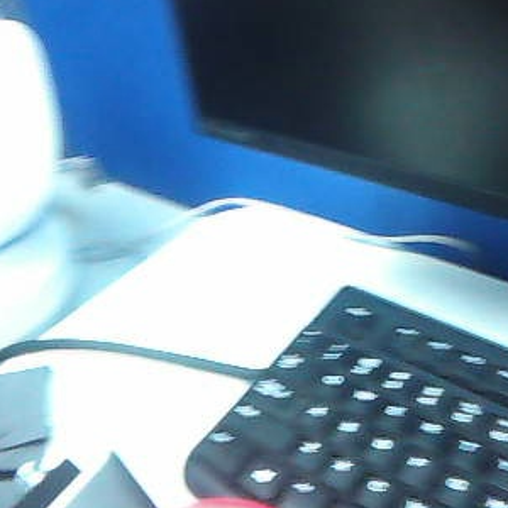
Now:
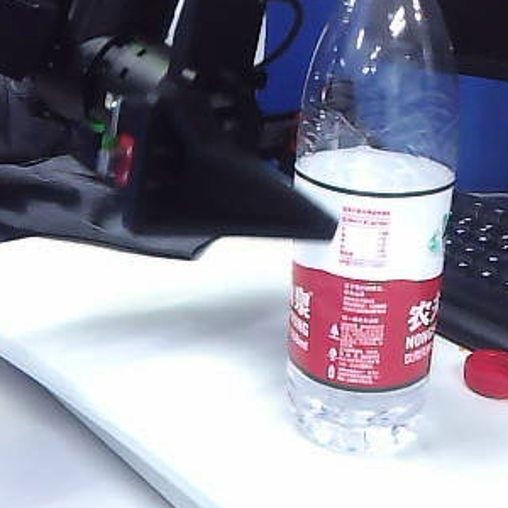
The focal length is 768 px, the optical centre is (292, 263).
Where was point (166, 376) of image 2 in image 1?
out of view
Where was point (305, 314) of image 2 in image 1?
out of view
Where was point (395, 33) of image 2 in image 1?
out of view
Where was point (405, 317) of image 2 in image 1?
out of view
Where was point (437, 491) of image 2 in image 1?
out of view
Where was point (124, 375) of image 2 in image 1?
out of view
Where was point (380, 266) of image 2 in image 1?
out of view
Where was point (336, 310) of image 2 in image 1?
out of view
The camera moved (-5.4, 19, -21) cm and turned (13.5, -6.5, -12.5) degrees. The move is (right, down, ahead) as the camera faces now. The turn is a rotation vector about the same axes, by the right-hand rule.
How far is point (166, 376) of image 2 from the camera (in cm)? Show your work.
Same point in image 1: out of view, so can't triangulate
Estimated depth ≈ 40.6 cm
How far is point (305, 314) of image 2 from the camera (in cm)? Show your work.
Same point in image 1: out of view, so can't triangulate
Estimated depth ≈ 33.4 cm
